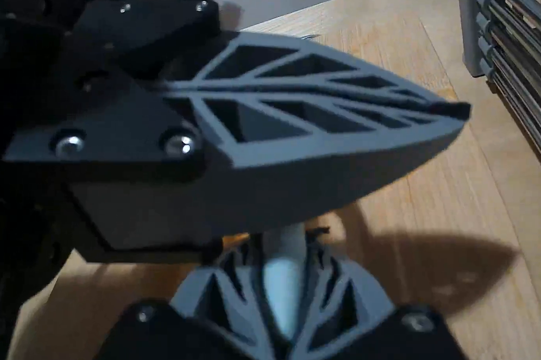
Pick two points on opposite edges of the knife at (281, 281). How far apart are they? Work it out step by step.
Physical span: about 1.0 cm
Endpoints: (262, 281), (305, 282)
Apparent span = sqrt((305 - 262)^2 + (282 - 281)^2) = 43 px
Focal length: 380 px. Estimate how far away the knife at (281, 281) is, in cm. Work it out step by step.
Distance = focal length * physical span / apparent span = 380 * 1.0 / 43 = 8.8 cm
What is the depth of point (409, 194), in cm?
18.3
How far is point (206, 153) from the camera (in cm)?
7.0
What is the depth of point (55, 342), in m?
0.192
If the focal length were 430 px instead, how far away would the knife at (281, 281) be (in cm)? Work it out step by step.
Distance = focal length * physical span / apparent span = 430 * 1.0 / 43 = 10.0 cm
